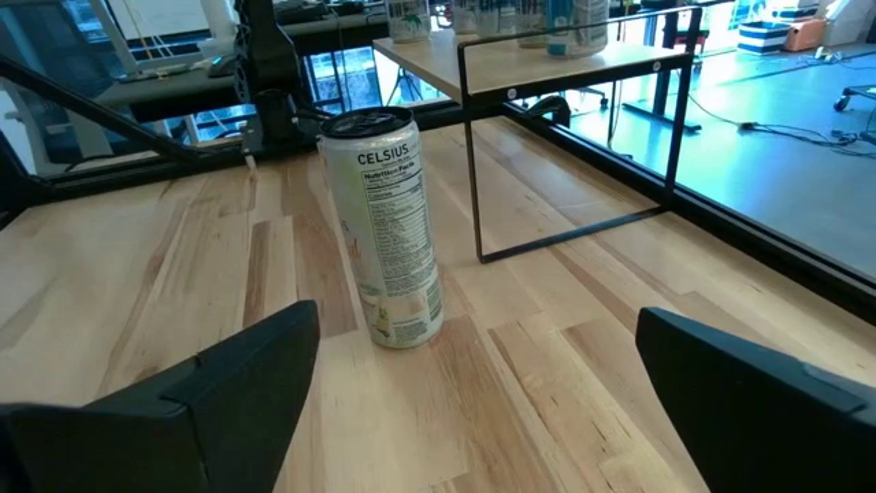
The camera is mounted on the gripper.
Length of the Arctic-labelled can at (x=370, y=143) (centimetres)? -> 15.8 cm.
The Arctic-labelled can at (x=370, y=143) — how wide is it in reality (centimetres)? -> 5.3 cm.
